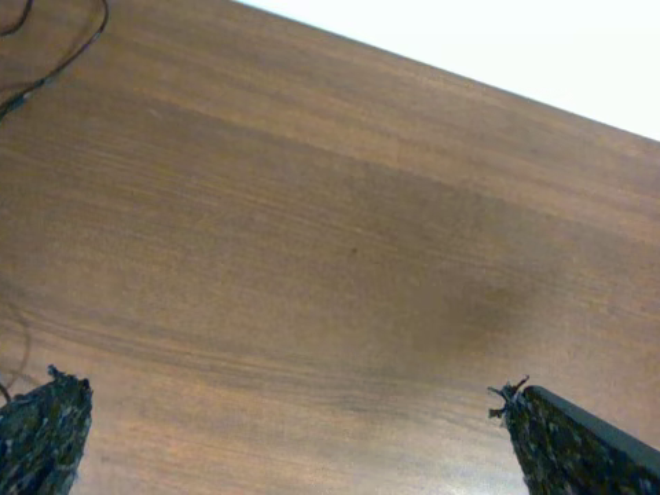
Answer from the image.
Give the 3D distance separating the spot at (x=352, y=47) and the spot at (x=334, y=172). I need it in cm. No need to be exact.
~16 centimetres
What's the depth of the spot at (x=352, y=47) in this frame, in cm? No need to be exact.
~55 centimetres
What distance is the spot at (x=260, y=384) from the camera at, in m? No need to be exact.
~0.45 metres
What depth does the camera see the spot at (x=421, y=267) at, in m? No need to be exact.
~0.51 metres
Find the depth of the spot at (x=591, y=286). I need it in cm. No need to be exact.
~56 centimetres
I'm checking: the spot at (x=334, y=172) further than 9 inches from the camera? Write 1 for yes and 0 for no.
1
